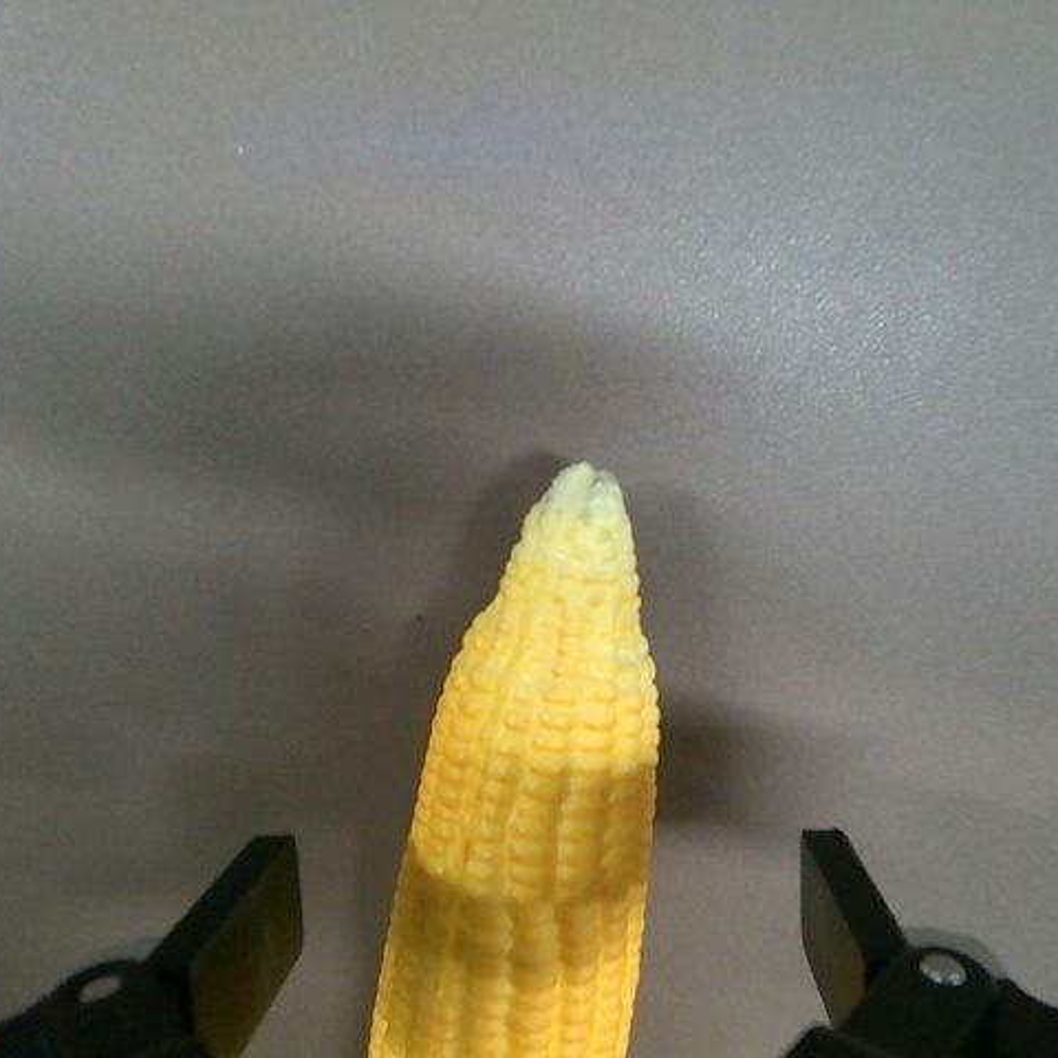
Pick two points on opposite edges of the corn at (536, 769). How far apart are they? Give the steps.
Physical size ≈ 3.9 cm
Edge pixels: (428, 752), (656, 788)
Size in the image = √((656 − 428)² + (788 − 752)²) = 231 px
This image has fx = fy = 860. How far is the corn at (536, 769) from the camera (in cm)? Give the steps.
Depth = focal length × physical size ÷ size in the image = 860 × 3.9 ÷ 231 = 14.5 cm
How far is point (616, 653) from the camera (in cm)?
13.9
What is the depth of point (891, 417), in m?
0.160
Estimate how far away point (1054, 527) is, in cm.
16.5
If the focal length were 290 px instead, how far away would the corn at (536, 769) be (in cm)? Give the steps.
Depth = focal length × physical size ÷ size in the image = 290 × 3.9 ÷ 231 = 4.9 cm
